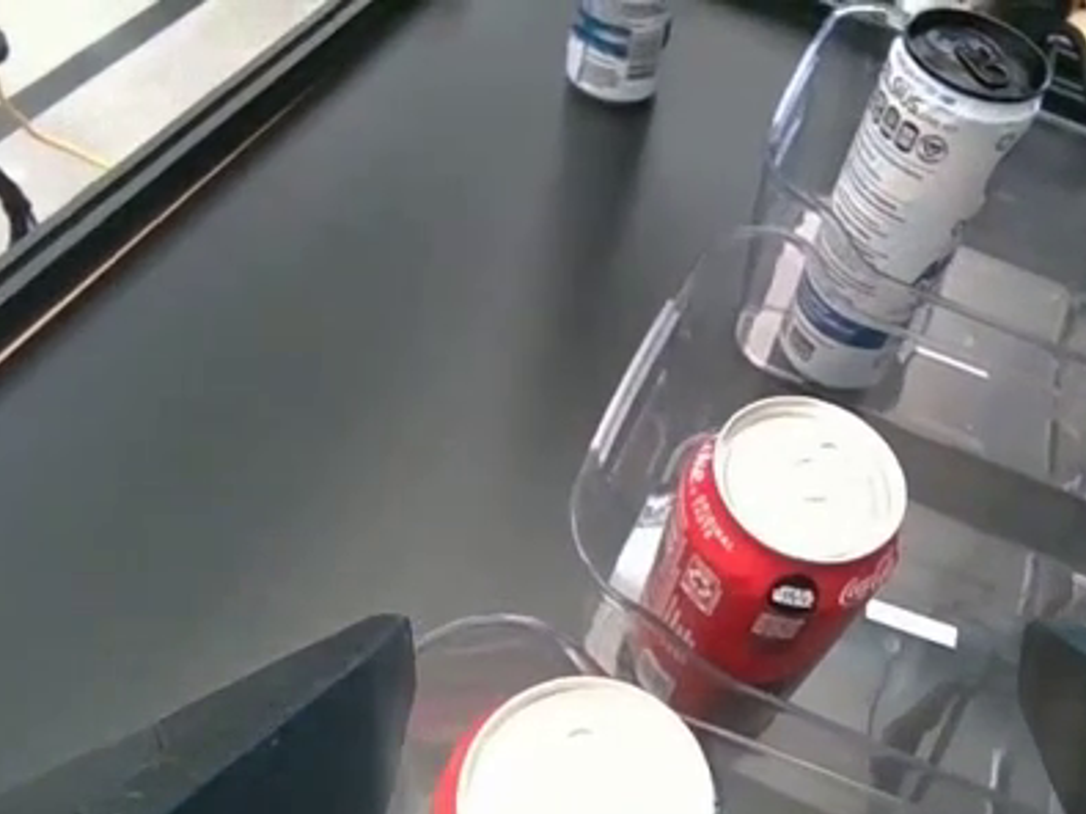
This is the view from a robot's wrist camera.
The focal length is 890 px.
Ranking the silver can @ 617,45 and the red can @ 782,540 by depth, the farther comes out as the silver can.
